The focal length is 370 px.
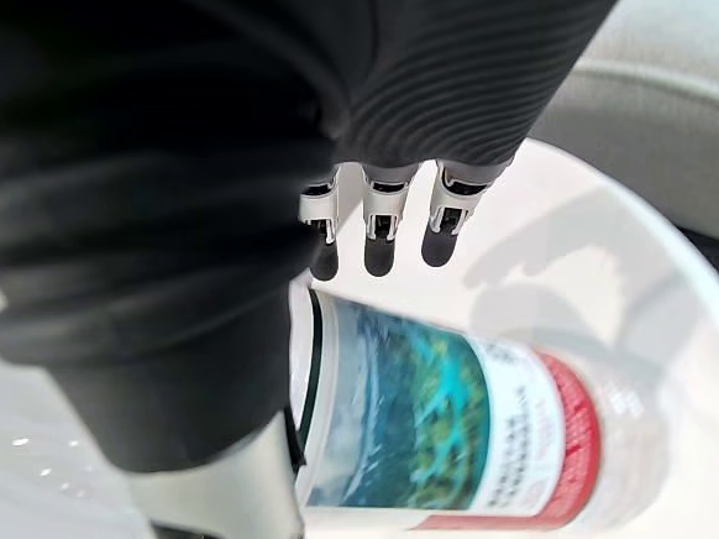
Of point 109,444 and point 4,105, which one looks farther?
point 109,444

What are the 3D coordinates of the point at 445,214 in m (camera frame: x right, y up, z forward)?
(0.031, 0.020, 0.136)

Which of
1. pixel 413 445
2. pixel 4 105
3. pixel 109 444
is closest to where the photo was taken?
pixel 4 105

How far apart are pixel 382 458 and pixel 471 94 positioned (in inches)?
3.43

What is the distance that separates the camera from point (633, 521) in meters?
0.144

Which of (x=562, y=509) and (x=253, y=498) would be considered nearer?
(x=253, y=498)

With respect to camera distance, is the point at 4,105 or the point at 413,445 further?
the point at 413,445

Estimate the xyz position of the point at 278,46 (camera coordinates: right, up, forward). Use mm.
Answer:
(-9, 24, 42)

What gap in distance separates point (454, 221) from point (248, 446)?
0.101 metres

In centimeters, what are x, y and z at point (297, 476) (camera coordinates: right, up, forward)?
(-1.5, -4.9, 8.5)

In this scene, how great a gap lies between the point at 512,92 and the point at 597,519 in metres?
0.165

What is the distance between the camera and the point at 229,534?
0.066 metres

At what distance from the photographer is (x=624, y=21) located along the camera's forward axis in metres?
0.201

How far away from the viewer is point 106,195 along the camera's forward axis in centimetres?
4.1

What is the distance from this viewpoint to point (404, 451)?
9.7cm

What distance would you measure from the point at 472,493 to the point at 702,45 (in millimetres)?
233

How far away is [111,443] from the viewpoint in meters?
0.059

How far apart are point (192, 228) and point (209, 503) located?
0.050 meters

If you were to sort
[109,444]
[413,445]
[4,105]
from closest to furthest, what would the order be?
[4,105]
[109,444]
[413,445]

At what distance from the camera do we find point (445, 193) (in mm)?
127

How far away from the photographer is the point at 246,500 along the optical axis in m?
0.066

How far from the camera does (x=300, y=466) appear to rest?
8.6 centimetres

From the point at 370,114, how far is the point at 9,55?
0.050 meters
